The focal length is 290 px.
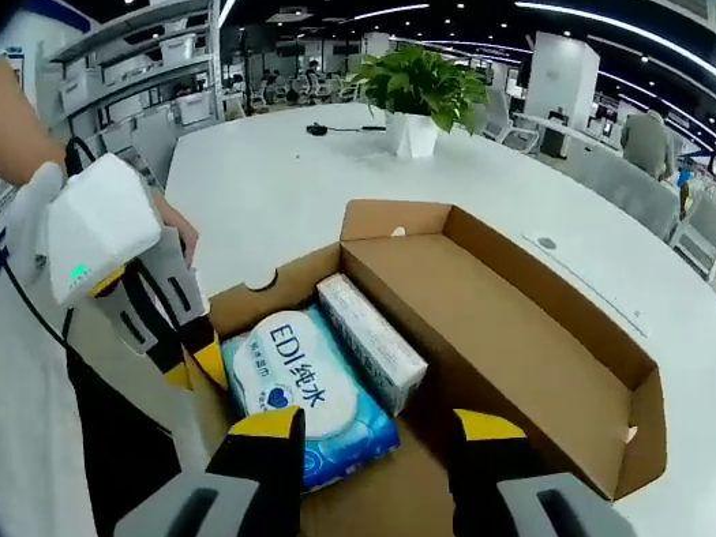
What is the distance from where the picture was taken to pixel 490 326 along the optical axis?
20.3 cm

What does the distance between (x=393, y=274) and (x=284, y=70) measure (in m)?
6.528

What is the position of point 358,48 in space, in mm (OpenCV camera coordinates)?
(-42, -4958, 5076)

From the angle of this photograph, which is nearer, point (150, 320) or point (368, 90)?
point (150, 320)

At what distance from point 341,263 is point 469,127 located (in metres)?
0.617

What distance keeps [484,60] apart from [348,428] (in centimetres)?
670.5

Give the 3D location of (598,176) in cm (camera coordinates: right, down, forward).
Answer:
(104.3, -42.7, 89.0)

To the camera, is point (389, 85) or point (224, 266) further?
point (389, 85)

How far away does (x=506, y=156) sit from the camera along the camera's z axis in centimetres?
88.0

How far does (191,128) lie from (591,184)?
2.477m

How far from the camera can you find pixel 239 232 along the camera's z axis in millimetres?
446

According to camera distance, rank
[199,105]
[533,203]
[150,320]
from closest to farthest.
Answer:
1. [150,320]
2. [533,203]
3. [199,105]

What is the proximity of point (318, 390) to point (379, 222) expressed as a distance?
166 mm

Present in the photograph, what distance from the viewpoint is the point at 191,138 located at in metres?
1.152

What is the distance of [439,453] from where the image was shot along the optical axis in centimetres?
19.2

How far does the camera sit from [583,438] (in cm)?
11.8

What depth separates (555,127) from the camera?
2507 mm

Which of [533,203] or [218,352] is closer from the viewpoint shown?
[218,352]

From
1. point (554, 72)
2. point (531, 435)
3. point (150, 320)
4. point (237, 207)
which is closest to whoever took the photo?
point (531, 435)

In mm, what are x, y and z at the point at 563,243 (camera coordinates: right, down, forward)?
(390, -54, 446)

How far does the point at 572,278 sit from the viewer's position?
36.7 centimetres

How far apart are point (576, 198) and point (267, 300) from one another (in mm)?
857

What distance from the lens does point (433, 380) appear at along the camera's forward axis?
19.6cm
